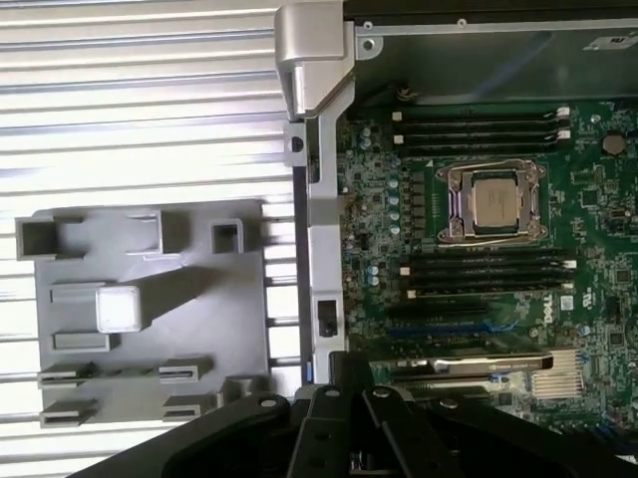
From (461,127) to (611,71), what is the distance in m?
0.114

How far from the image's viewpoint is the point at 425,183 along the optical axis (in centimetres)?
35.7

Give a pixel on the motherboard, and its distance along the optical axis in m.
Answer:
(589, 329), 0.351 m

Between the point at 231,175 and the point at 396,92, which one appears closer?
the point at 396,92

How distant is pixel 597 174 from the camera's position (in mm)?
355

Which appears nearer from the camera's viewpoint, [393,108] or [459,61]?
[459,61]

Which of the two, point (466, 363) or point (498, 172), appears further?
point (498, 172)

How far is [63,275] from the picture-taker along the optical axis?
371 millimetres

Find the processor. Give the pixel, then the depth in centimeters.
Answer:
(494, 199), 35.1 centimeters

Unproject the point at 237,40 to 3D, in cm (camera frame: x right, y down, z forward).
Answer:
(-7.8, -19.7, 37.6)

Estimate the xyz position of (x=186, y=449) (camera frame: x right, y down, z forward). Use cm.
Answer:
(-2.7, 4.2, 8.0)

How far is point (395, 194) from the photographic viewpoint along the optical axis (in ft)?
1.172

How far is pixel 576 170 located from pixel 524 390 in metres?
0.209

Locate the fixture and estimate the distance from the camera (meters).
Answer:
(199, 298), 0.373 meters

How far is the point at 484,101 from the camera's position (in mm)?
352

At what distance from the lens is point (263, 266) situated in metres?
0.378

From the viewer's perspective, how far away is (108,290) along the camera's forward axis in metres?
0.236

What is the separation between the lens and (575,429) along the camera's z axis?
1.185 feet

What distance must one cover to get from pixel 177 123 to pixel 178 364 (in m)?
0.229

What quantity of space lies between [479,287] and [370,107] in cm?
19.2
